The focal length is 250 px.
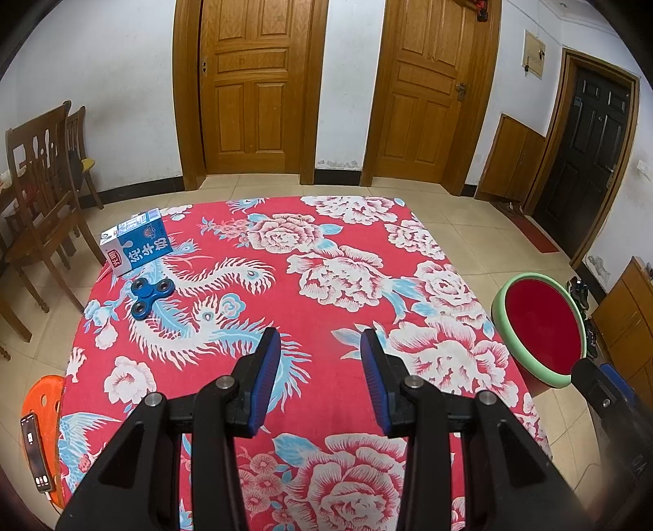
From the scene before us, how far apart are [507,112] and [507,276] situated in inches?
57.97

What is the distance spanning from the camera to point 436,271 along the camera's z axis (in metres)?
0.350

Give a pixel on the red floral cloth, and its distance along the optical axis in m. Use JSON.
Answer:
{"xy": [326, 286], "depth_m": 0.314}

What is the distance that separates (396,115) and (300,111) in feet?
2.465

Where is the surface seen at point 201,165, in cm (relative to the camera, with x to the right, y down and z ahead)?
(-97.5, -84.0, 171.2)

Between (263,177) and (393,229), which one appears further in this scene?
(263,177)

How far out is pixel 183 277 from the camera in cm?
30.4

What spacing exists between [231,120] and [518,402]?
2.099 meters

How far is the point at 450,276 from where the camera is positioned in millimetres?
345

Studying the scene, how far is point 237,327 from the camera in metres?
0.259

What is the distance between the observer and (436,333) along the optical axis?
269 millimetres

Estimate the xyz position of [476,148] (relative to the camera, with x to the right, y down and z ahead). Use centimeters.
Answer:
(131.3, -104.4, 167.2)

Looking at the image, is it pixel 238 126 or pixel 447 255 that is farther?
pixel 238 126

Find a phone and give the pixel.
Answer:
(36, 445)

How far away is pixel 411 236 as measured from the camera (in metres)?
0.414

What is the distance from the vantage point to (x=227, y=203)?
1.479ft

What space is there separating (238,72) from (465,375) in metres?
2.027

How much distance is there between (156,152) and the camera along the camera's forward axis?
1386 mm

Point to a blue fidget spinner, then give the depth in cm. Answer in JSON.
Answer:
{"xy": [151, 292], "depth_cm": 26.7}

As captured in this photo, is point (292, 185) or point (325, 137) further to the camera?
point (292, 185)
